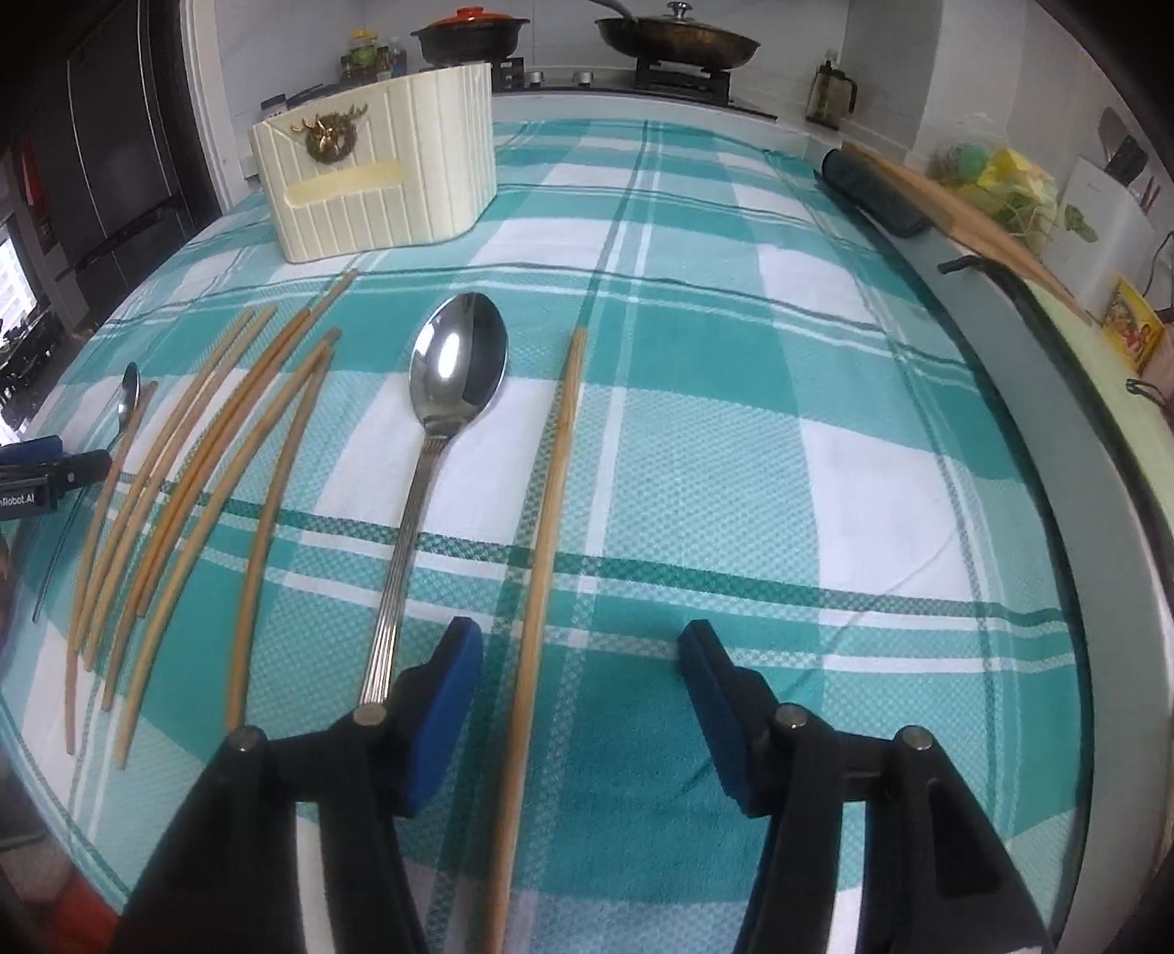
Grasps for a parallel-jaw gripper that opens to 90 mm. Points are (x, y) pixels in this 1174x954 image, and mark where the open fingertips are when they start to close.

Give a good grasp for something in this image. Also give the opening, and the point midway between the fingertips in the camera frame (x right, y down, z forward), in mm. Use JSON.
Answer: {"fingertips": [[400, 360], [530, 378]], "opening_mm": 59, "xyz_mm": [-47, -56, 169]}

